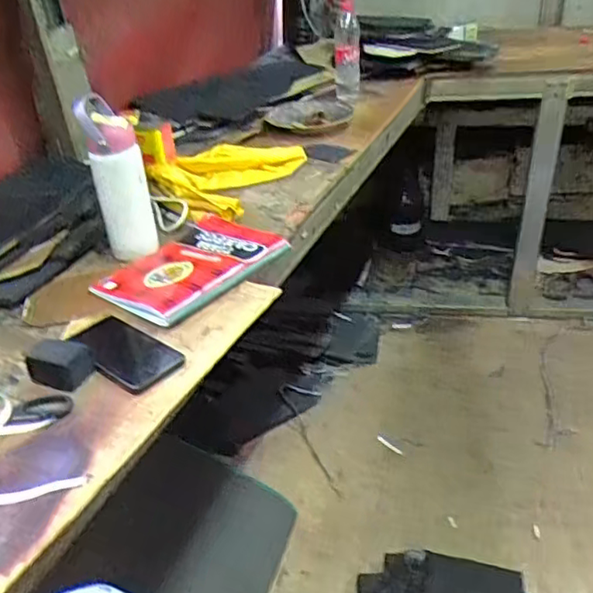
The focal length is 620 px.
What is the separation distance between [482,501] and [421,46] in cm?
116.5

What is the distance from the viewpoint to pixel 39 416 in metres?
0.67

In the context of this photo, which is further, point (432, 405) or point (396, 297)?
point (396, 297)

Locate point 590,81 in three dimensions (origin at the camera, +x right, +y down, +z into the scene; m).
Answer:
(0.756, -0.554, 1.616)

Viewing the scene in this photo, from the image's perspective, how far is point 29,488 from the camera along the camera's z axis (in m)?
0.59

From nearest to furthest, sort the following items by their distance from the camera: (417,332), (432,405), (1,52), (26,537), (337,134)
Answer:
1. (26,537)
2. (1,52)
3. (337,134)
4. (432,405)
5. (417,332)

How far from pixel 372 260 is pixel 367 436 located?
0.69 m

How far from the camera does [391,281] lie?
2.14 m

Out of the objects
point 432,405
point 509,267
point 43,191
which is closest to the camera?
point 43,191

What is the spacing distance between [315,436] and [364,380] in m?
0.26

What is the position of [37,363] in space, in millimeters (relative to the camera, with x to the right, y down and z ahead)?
(-294, 76, 698)

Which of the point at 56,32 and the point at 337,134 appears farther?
the point at 337,134

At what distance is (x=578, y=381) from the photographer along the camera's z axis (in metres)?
1.75

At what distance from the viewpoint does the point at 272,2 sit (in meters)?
1.85

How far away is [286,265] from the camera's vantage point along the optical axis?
1009mm

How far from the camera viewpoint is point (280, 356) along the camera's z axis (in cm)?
180.2

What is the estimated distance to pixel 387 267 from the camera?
2.16 metres

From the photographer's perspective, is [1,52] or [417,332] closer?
[1,52]

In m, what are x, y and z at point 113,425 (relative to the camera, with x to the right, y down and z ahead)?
(-0.194, 0.138, 0.654)

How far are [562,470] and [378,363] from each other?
571 mm

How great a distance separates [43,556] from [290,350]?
1.30 m

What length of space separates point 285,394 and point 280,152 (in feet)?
2.53

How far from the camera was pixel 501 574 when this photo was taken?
4.368 ft
